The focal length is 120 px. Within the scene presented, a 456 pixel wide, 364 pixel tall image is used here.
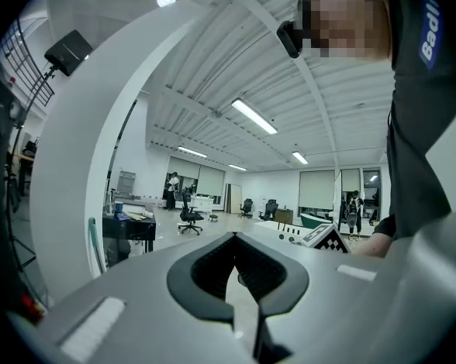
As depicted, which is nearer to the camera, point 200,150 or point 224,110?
point 224,110

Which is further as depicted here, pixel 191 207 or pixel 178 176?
pixel 178 176

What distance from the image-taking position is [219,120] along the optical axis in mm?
2397

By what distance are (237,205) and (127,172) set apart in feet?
16.816

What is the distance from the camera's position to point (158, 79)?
4.122 ft

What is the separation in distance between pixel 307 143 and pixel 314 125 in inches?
36.74

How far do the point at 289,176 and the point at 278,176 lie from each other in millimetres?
466

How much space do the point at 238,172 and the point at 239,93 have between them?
407.7cm

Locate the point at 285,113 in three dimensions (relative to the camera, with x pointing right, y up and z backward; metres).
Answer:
(1.187, 1.396, -2.017)

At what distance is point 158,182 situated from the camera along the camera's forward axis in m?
4.775

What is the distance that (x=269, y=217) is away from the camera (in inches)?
154.70

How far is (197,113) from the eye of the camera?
83.91 inches

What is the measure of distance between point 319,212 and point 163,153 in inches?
281.46

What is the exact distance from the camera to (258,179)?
209.66 inches

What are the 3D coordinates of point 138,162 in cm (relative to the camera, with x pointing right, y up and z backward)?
(-386.6, 80.9, -429.7)

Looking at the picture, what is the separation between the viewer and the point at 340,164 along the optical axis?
11.390 ft

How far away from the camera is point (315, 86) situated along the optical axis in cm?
111.2

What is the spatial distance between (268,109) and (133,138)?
5365mm

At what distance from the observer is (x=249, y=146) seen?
380.9cm

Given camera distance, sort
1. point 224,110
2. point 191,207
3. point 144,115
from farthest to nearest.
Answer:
point 144,115
point 191,207
point 224,110

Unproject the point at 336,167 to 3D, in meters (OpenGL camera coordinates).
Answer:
(4.308, 0.524, -3.576)

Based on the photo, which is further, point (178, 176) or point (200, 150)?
point (178, 176)

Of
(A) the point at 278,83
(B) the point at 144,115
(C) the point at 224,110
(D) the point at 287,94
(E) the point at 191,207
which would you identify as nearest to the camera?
(A) the point at 278,83
